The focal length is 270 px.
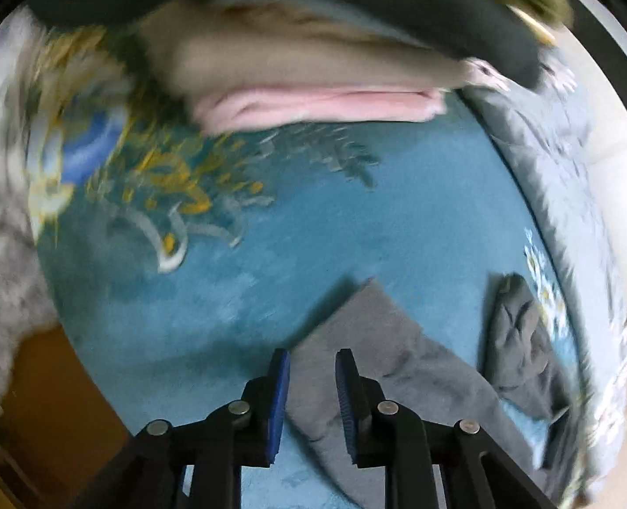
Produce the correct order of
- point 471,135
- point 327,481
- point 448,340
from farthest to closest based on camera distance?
point 471,135 → point 448,340 → point 327,481

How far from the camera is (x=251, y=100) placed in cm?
15.6

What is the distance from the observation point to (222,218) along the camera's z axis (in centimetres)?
17.1

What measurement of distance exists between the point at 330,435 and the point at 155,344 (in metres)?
0.130

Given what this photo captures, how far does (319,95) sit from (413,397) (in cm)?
24.2

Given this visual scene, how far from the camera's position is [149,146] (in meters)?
0.160

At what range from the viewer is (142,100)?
0.162 meters

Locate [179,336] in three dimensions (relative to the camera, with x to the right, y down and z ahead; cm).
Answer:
(-8.1, 4.8, 14.3)

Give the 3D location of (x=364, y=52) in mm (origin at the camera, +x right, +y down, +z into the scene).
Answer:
(37, -147, 153)

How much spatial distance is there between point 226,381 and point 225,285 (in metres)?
0.060

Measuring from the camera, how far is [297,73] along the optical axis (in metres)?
0.146

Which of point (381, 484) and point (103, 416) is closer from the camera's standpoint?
point (103, 416)

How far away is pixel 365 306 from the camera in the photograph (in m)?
0.183

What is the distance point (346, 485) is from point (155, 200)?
0.246 m

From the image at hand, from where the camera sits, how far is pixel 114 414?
0.371 ft

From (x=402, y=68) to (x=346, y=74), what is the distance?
2.23 inches

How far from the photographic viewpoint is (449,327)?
219 millimetres

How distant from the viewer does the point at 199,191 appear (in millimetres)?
169

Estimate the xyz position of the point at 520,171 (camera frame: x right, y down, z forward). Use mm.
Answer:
(351, -151, 347)

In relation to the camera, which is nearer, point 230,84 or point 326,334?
point 230,84

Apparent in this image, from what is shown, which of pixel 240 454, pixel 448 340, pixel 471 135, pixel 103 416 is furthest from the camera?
pixel 471 135

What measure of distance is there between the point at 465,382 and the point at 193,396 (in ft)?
0.715

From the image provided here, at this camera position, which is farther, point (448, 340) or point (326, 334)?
point (448, 340)
